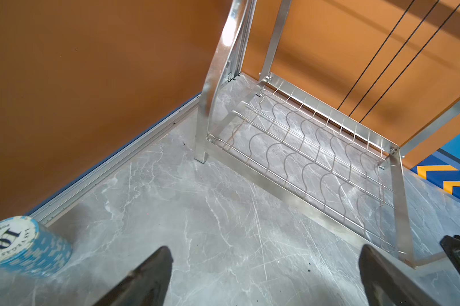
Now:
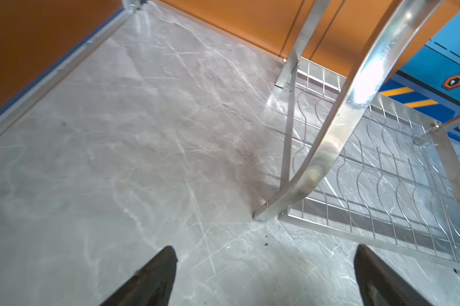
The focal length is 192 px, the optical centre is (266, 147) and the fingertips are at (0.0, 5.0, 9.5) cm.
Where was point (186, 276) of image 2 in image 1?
[246, 273]
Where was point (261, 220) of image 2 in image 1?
[306, 248]
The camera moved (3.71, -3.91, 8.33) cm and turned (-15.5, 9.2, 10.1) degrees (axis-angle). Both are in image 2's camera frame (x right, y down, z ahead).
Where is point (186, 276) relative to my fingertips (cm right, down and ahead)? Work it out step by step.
Same point in image 1: (246, 273)
Lens distortion: small
Corrected for the turn = (246, 273) rotated by (15.5, -9.2, -10.1) degrees = (235, 214)
Shift in y = 214 − 276 = -62 px
Pixels from centre = 214 − 147 = 67 px
Depth = (focal length × move down − pixels from centre × move ahead) / shift = (192 × (-3.91) − 67 × 8.33) / (-62) = (-750.72 − 558.11) / (-62) = -1308.83 / (-62) = 21.1 cm
Right of the camera ≈ -8.8 cm
Down from the camera ≈ 13.3 cm
Offset = (right, down, depth) − fingertips = (-8.8, 13.3, 21.1) − (0.0, 5.0, 9.5) = (-8.8, 8.3, 11.6) cm
Is that point where the fingertips would close? no
